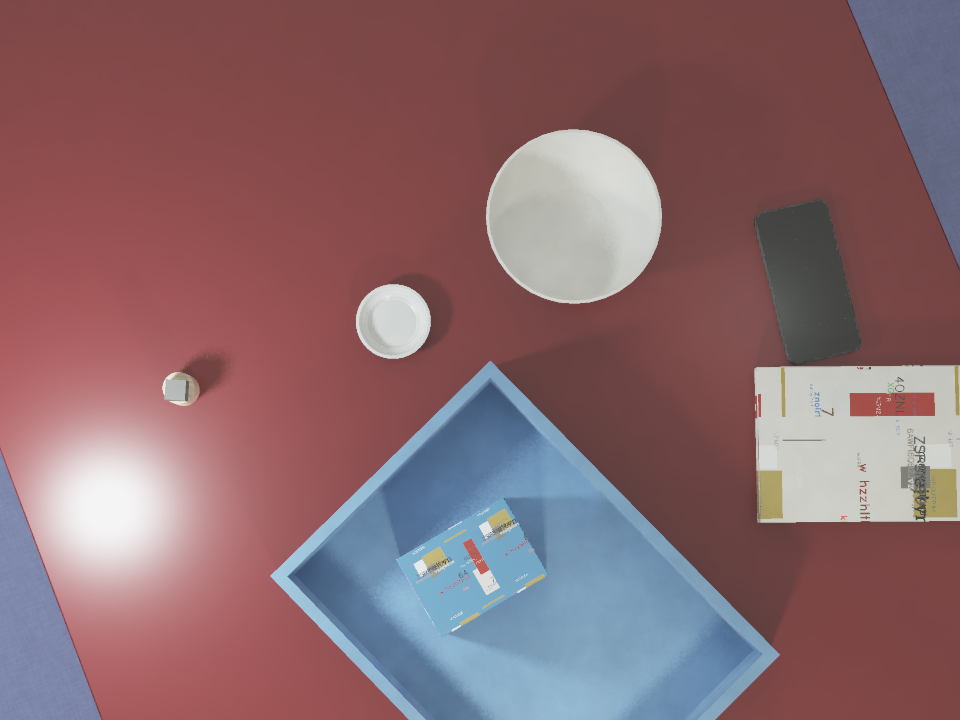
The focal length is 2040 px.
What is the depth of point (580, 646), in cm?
204.3
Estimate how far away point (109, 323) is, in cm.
207.7
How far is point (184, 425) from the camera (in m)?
2.068
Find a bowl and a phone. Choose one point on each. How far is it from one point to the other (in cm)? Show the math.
Bowl: pixel (393, 321), depth ≈ 207.0 cm
Phone: pixel (807, 282), depth ≈ 206.5 cm
Gap in the image plane ≈ 42.2 cm
Depth gap = 207.0 - 206.5 = 0.5 cm
Total distance = sqrt(gap in the image plane^2 + depth gap^2) = sqrt(42.2^2 + 0.5^2) = 42.2 cm
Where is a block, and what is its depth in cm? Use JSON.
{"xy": [176, 390], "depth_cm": 201.5}
